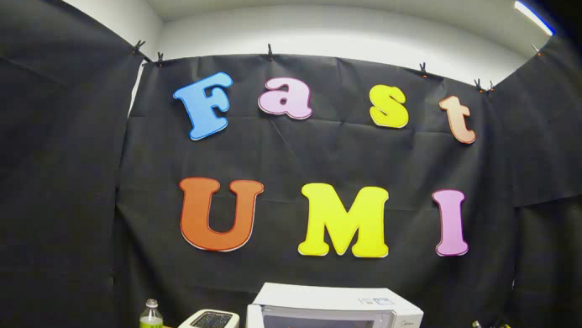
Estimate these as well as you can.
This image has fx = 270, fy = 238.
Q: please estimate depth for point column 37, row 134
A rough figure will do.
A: 21in
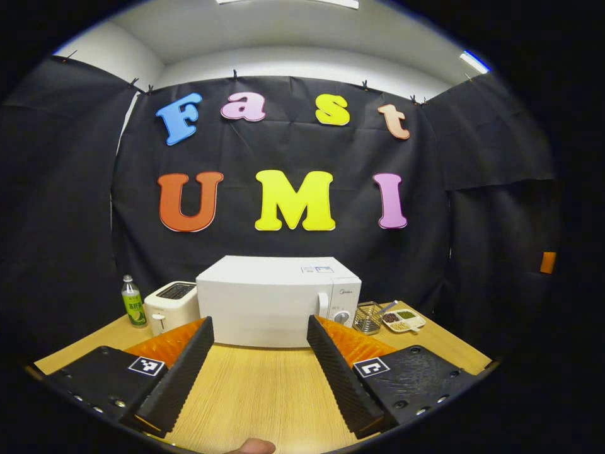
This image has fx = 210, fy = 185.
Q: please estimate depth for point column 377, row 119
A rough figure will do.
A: 35in
